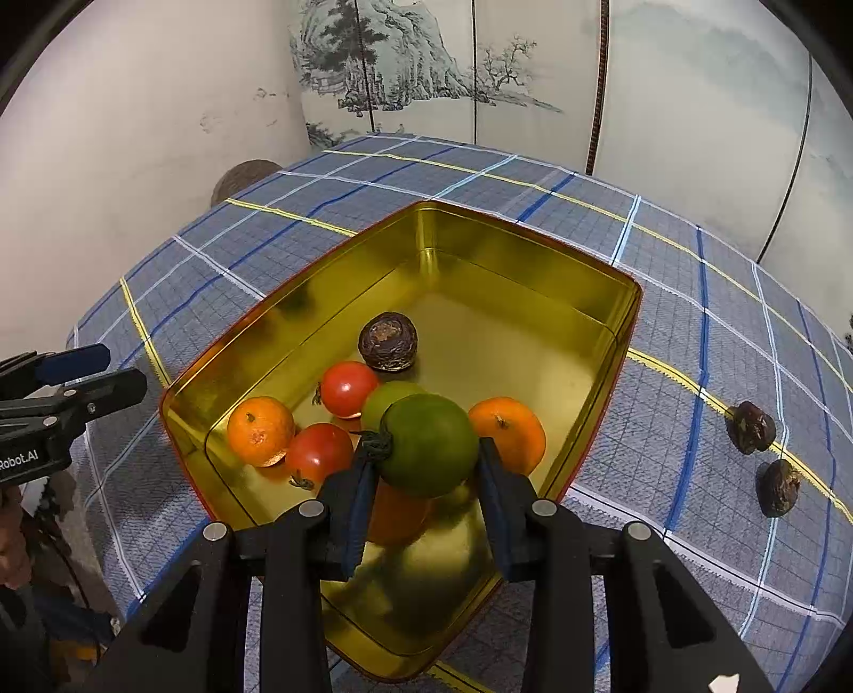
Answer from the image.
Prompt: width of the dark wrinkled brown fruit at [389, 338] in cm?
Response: Approximately 3.4 cm.

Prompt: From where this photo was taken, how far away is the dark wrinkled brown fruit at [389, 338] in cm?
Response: Approximately 18.2 cm.

